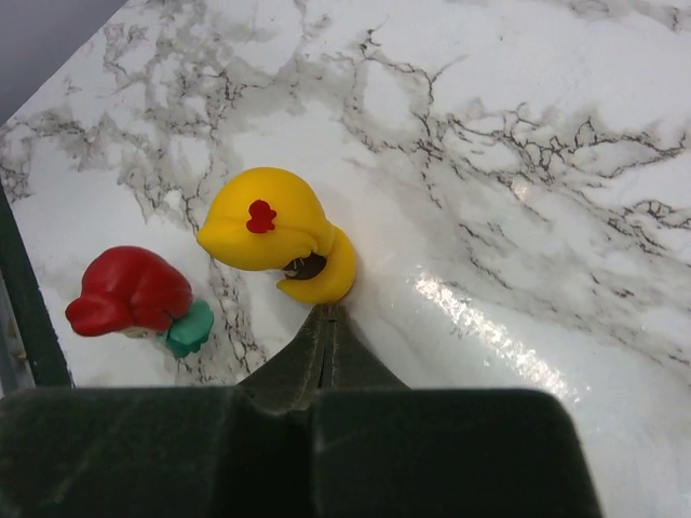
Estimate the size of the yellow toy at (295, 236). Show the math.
Physical size ≈ 5.2 cm
Opposite edges: (216, 197), (355, 266)
Size in the image = sqrt((355 - 216)^2 + (266 - 197)^2) = 155 px
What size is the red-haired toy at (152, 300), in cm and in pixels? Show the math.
Physical size ≈ 5.0 cm
Opposite edges: (82, 285), (212, 314)
Size in the image = sqrt((212 - 82)^2 + (314 - 285)^2) = 133 px
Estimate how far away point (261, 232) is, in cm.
11.6
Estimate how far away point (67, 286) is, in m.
0.223
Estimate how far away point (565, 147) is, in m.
0.148
